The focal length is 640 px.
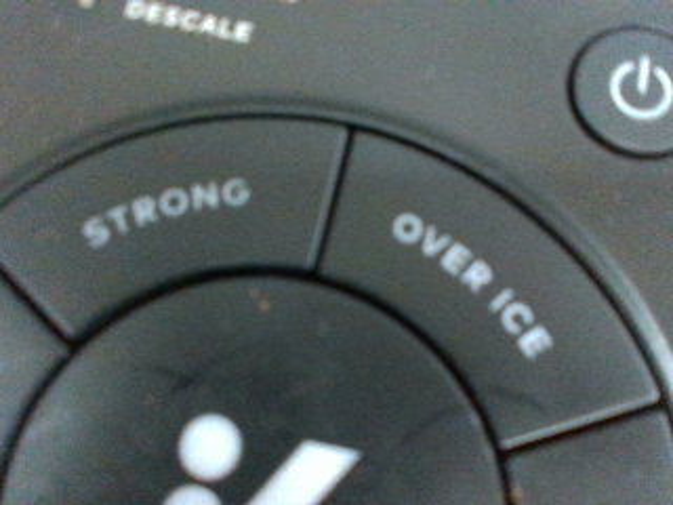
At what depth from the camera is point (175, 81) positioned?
57mm

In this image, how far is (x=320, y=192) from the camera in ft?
0.177

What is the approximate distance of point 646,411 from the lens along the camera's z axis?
0.050 m

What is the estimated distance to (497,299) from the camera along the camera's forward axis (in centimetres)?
5.2

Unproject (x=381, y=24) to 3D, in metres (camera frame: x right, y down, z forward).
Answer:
(0.003, -0.021, 0.058)

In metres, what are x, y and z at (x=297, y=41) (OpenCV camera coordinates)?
(-0.004, -0.019, 0.058)

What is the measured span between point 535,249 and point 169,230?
0.099 ft

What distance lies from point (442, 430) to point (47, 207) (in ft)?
0.121

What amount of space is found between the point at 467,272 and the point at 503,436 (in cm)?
1.3

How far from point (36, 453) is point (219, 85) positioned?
0.110ft

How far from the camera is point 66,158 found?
0.055 meters

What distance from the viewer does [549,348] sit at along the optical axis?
5.1cm

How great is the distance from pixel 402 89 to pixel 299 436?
31mm

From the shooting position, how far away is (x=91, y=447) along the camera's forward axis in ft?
0.164

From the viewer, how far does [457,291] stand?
5.2cm

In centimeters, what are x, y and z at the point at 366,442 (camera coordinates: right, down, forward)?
(0.2, 1.5, 5.0)

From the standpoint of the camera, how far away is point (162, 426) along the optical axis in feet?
0.165
